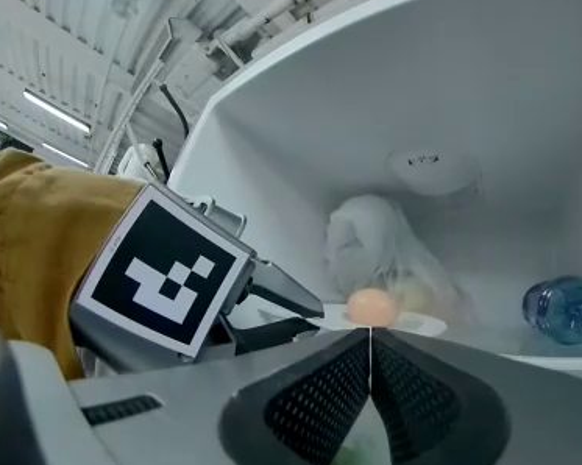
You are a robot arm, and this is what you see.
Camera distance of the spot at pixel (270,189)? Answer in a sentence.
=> The camera sees the spot at pixel (270,189) at a depth of 35.4 cm.
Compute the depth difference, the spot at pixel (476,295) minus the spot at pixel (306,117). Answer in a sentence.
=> The difference in camera distance, the spot at pixel (476,295) minus the spot at pixel (306,117), is 8.4 cm.
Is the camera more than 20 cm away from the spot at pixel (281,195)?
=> Yes
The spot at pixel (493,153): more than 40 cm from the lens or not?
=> No
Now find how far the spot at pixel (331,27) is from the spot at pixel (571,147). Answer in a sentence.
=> The real-world distance between the spot at pixel (571,147) and the spot at pixel (331,27) is approximately 27.0 cm.
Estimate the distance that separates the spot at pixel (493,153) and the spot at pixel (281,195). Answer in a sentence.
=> The distance of the spot at pixel (493,153) from the spot at pixel (281,195) is about 29.7 cm.
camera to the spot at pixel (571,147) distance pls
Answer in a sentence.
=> The camera's distance to the spot at pixel (571,147) comes out to 12.0 cm.
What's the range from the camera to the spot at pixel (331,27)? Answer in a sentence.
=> The camera is separated from the spot at pixel (331,27) by 14.9 cm.
